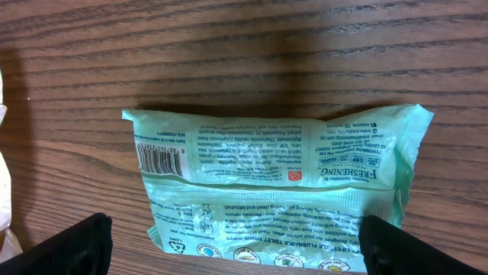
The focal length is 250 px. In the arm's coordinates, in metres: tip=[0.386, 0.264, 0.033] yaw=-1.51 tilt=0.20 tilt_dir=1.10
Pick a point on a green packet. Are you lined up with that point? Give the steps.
Green packet: pixel (264, 186)
Going straight down, the gripper lands at: (246, 207)
Error right in the picture ≈ 0.008 m
Error up in the picture ≈ 0.011 m
Picture right, in the arm's axes = (cos(yaw), sin(yaw)) = (cos(-1.51), sin(-1.51)) = (0.061, -0.998)
Picture up, in the arm's axes = (-sin(yaw), cos(yaw)) = (0.998, 0.061)
Move = error right * picture right + error up * picture up = 0.008 * (0.061, -0.998) + 0.011 * (0.998, 0.061) = (0.011, -0.007) m
Goal = tip + move = (0.386, 0.264) + (0.011, -0.007) = (0.397, 0.257) m
Distance to move = sqrt(0.011^2 + (-0.007)^2) = 0.013 m
Lined up (within 0.02 m)? 0.013 < 0.02, so yes
